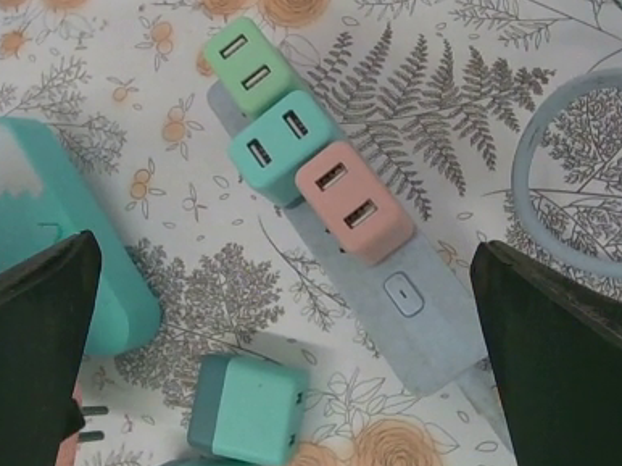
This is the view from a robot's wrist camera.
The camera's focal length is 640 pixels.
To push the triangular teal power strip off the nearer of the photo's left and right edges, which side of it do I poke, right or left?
right

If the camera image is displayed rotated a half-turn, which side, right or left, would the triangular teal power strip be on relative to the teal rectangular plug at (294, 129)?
right

